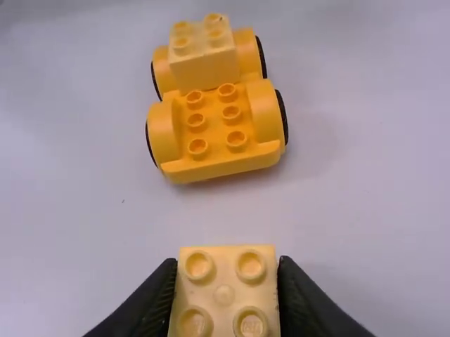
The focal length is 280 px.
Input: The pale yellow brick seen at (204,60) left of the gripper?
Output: Yes.
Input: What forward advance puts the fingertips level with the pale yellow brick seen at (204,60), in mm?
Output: About 66 mm.
